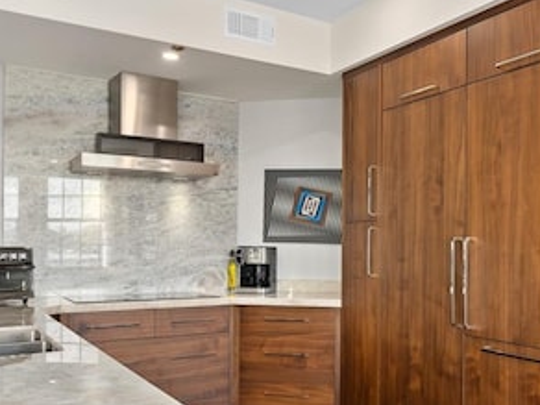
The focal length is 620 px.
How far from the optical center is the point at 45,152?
14.6 feet

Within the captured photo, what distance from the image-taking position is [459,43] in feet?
10.1

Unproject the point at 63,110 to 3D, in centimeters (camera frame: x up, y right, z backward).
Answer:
(60, -133, -452)

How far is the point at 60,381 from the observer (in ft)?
5.20

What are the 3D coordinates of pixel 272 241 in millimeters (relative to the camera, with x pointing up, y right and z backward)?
(-305, 38, -4917)

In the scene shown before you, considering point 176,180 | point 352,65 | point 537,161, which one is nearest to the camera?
point 537,161

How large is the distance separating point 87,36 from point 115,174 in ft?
3.93

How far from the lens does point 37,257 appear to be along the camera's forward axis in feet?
14.4

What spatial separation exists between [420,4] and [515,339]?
5.96ft

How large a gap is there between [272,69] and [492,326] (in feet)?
7.31

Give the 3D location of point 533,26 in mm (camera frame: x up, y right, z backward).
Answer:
(774, 1153, -2636)

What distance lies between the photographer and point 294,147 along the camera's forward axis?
16.2 feet

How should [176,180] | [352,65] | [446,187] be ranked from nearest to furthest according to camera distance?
[446,187] → [352,65] → [176,180]

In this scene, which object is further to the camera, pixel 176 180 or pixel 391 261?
pixel 176 180

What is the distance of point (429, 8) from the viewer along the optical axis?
10.6ft

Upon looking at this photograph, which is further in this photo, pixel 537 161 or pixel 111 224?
pixel 111 224

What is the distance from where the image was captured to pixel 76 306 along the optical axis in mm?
3921

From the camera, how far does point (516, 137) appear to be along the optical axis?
267cm

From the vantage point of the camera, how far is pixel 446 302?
3053mm

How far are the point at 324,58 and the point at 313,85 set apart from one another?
0.36 metres

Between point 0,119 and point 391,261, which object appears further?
point 0,119

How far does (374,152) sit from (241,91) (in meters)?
1.43

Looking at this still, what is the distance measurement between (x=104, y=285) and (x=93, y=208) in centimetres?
54
